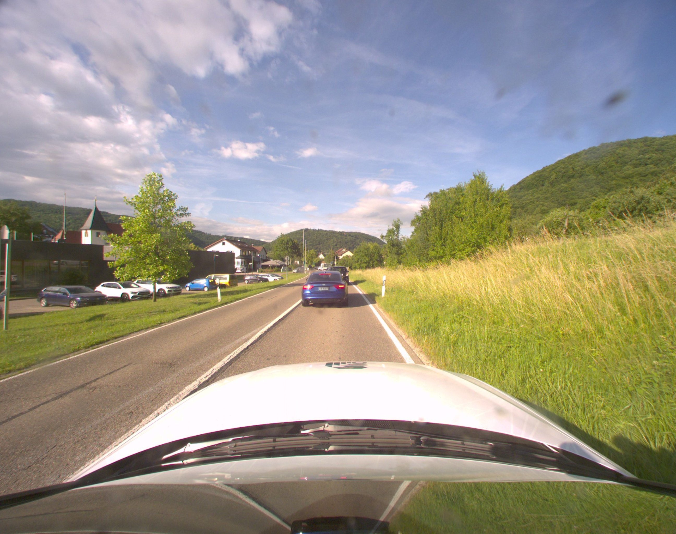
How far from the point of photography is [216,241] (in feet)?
253

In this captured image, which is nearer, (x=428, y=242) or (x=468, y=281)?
(x=468, y=281)

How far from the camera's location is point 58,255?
26189 mm

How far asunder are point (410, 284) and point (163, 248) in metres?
15.2

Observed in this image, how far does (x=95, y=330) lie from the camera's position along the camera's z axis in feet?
25.0

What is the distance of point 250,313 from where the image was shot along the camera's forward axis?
847cm

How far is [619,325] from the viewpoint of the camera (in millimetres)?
3479

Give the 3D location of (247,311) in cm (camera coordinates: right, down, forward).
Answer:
(-331, 159, 879)

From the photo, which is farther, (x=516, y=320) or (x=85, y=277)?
(x=85, y=277)

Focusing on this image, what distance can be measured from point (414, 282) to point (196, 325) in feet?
33.8

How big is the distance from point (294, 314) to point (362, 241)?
46.6 meters

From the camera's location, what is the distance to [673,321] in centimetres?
338

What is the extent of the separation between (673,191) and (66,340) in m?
43.6

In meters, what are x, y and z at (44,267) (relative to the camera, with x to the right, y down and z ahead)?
(-30.10, 0.18, 25.53)

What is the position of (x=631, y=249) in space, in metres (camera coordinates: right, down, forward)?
(6.41, -0.36, 5.62)

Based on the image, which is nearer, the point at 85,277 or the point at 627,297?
the point at 627,297

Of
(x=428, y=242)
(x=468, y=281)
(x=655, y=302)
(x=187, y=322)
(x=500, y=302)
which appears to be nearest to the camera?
(x=655, y=302)

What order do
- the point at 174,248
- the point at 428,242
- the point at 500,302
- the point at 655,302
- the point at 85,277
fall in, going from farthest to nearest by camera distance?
the point at 85,277, the point at 428,242, the point at 174,248, the point at 500,302, the point at 655,302

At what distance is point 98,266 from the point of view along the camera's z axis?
2983 cm

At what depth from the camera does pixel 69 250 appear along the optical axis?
27.0 m

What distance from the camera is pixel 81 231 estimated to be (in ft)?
240

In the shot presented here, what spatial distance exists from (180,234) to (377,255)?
174 feet

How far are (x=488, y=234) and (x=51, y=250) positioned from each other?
127 ft
